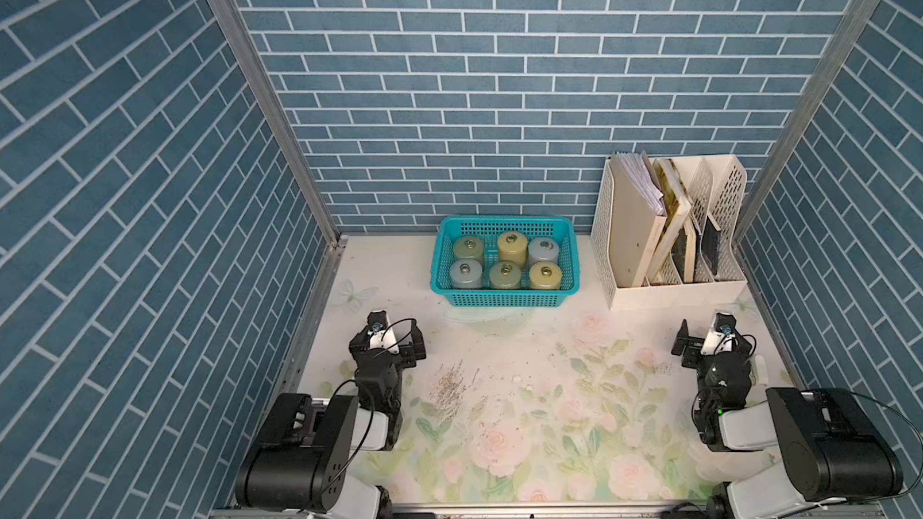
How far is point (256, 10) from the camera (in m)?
0.812
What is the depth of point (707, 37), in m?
0.852
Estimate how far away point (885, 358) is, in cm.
76.6
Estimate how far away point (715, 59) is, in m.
0.892
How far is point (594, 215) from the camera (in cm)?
115.6
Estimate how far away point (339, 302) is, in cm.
108.7
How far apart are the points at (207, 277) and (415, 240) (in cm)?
57.3
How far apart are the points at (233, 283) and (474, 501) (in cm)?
63.4
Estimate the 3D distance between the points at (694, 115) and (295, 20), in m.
0.875
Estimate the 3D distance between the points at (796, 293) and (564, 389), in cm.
60.9
